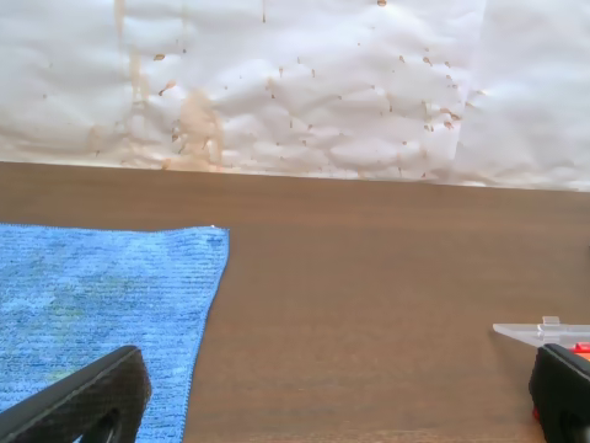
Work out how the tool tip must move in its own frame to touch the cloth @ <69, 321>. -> 21.9 cm left / 13.8 cm down / 16.3 cm forward.
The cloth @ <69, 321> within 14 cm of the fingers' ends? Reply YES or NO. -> NO.
